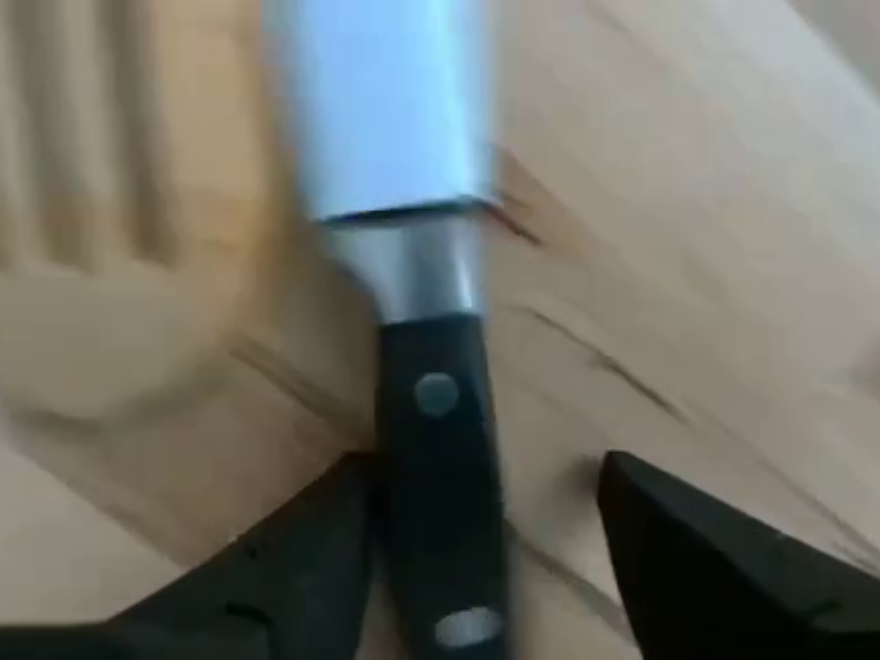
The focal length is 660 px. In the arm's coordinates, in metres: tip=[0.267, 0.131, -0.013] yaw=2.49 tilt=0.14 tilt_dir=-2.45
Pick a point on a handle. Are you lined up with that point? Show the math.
Handle: pixel (444, 499)
Where the gripper would land: (500, 473)
Gap right in the image ~ -0.010 m
Gap up in the image ~ 0.002 m
Image right, in the arm's axes = (cos(yaw), sin(yaw)) = (cos(2.49), sin(2.49)) = (-0.795, 0.606)
Image up, in the arm's axes = (-sin(yaw), cos(yaw)) = (-0.606, -0.795)
Move = gap right * image right + gap up * image up = -0.010 * (-0.795, 0.606) + 0.002 * (-0.606, -0.795) = (0.007, -0.008) m
Target = tip + move = (0.267, 0.131) + (0.007, -0.008) = (0.274, 0.123) m
Distance to move = sqrt(0.007**2 + (-0.008)**2) = 0.011 m
Lined up (within 0.02 m)? 0.011 < 0.02, so yes
